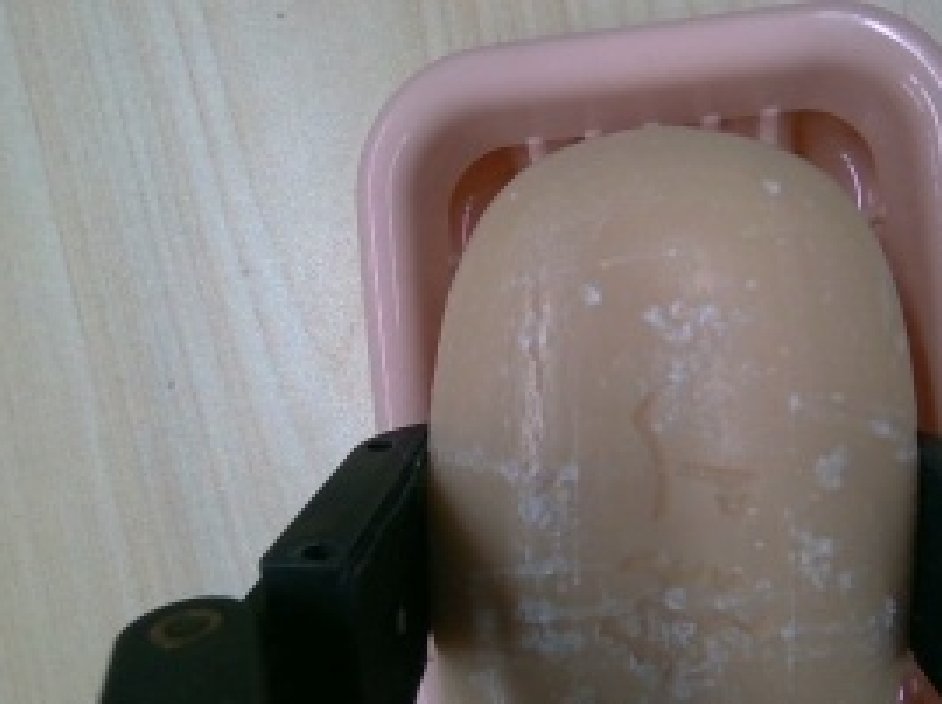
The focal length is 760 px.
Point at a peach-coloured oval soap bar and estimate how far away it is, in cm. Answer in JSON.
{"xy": [674, 488], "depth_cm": 7.3}
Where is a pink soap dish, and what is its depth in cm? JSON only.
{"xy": [817, 78], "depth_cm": 10.3}
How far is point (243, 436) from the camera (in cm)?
14.3
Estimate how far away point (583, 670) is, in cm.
7.4
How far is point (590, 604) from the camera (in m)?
0.074
